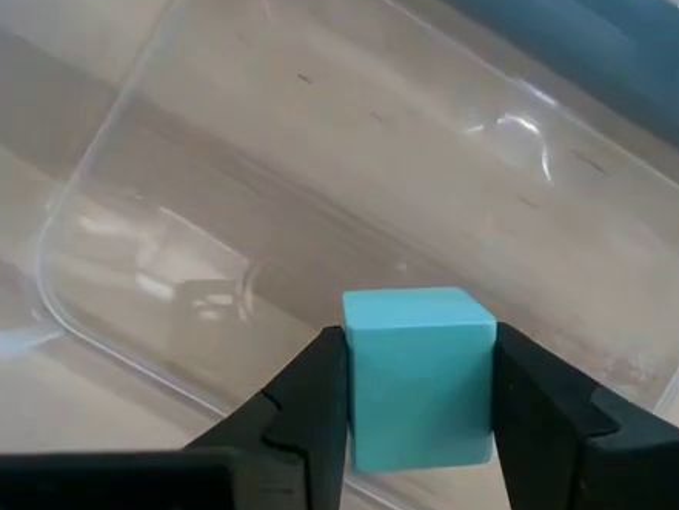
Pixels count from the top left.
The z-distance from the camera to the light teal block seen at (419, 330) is 9.5 cm.
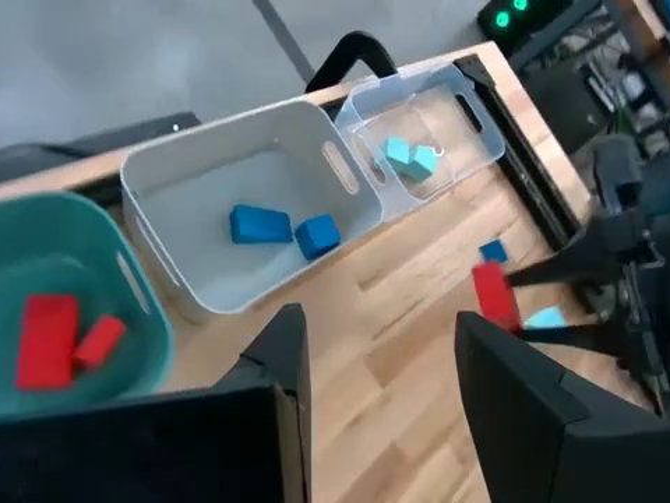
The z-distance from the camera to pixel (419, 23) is 209.3 cm.
